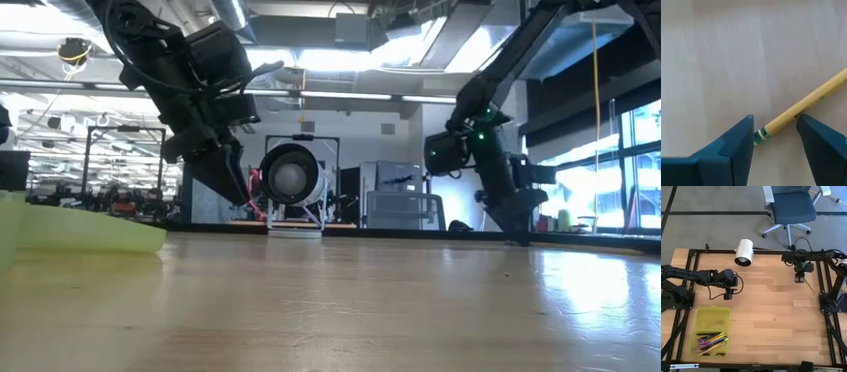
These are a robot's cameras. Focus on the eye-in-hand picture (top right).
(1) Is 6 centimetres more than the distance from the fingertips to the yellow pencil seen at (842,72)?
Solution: yes
